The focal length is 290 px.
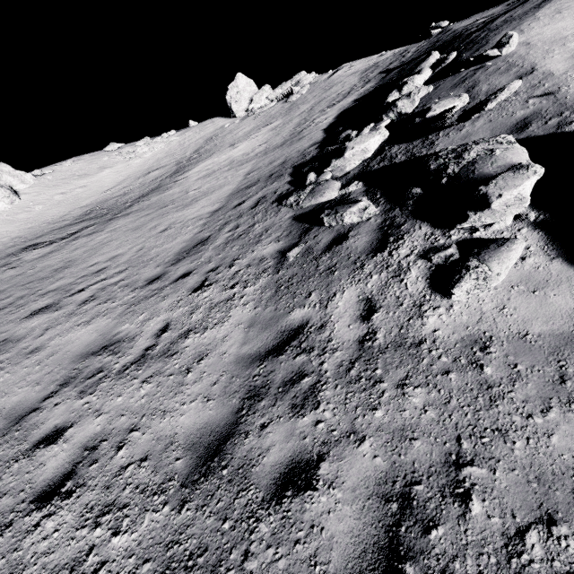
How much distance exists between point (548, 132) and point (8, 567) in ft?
31.6

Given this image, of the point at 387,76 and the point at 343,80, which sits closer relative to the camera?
the point at 387,76

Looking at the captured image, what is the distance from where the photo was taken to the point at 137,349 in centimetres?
571

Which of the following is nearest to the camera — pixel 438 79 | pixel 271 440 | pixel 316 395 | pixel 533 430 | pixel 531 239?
pixel 533 430

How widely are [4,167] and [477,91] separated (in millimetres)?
35860

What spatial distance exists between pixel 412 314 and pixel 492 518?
7.30 ft

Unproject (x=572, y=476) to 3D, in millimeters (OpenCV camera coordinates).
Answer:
(2183, 1450, 2193)

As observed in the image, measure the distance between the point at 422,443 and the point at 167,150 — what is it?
31708 millimetres

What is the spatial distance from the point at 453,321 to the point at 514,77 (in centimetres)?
711

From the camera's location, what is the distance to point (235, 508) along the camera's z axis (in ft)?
9.56

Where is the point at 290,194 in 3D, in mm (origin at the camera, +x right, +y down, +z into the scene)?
(101, -2997, 9266)

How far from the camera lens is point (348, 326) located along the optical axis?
4223mm

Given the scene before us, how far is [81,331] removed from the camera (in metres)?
6.97

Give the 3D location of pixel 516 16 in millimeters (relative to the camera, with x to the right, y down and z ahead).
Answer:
(7984, -9422, 10000)

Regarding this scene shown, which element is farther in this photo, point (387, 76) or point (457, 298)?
point (387, 76)

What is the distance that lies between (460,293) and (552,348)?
105 cm

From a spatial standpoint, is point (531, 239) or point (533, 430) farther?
point (531, 239)

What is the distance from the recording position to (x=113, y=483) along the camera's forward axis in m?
3.59

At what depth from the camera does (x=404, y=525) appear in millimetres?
2338

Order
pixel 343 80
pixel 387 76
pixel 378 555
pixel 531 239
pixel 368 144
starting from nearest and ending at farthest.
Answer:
pixel 378 555
pixel 531 239
pixel 368 144
pixel 387 76
pixel 343 80

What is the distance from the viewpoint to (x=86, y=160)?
2966cm

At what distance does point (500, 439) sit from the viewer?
254cm

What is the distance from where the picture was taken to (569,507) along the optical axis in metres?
2.08
